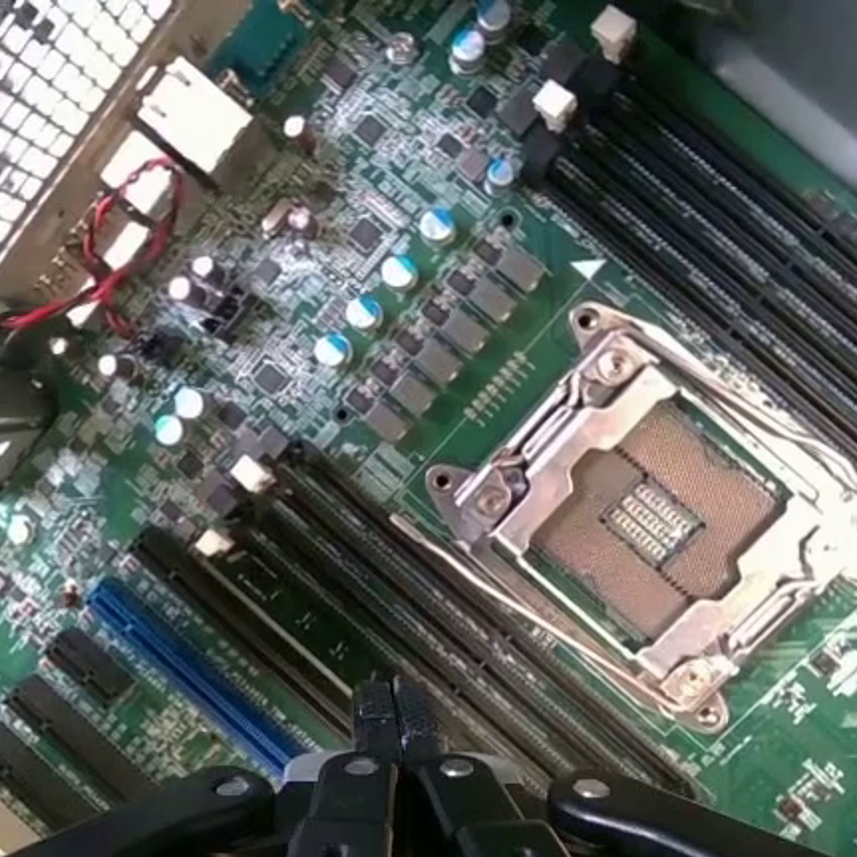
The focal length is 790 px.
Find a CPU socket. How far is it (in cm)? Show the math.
Pixel: (659, 515)
Opposite edges: (538, 406), (780, 627)
Size in the image = √((780 - 538)² + (627 - 406)²) = 328 px
Real size ≈ 8.2 cm
Distance = focal length × real size / size in the image = 790 × 8.2 / 328 = 19.7 cm
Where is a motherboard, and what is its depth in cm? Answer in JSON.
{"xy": [525, 392], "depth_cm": 20.5}
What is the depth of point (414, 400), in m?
0.203
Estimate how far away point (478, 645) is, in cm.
21.0
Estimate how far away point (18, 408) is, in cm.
21.2
